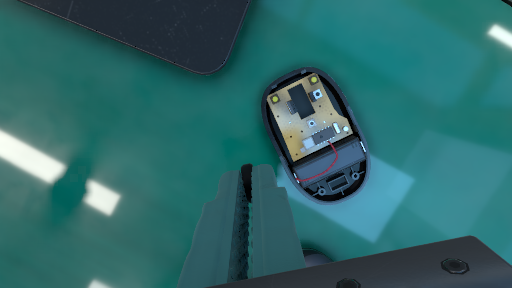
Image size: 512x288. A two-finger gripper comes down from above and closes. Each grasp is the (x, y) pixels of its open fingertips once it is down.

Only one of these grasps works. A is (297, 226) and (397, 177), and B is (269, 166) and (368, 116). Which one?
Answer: B

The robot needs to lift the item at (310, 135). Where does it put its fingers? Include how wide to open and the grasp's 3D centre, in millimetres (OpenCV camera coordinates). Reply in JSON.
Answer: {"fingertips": [[265, 162], [369, 113]], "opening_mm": 87, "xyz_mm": [46, -5, 250]}

